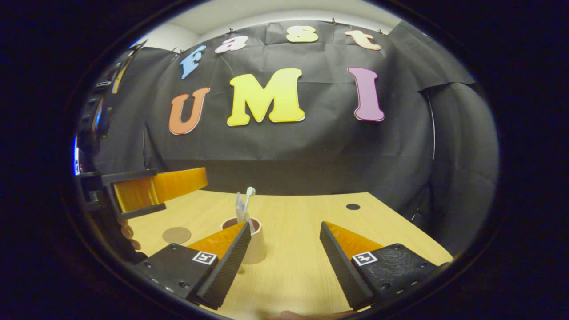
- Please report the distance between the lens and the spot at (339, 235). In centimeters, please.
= 10.8
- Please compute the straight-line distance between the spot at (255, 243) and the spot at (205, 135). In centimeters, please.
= 61.5
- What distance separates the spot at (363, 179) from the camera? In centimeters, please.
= 54.8
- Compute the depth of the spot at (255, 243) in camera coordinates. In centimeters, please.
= 21.2
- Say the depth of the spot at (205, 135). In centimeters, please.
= 60.5
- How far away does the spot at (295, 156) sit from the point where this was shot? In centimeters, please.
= 56.0
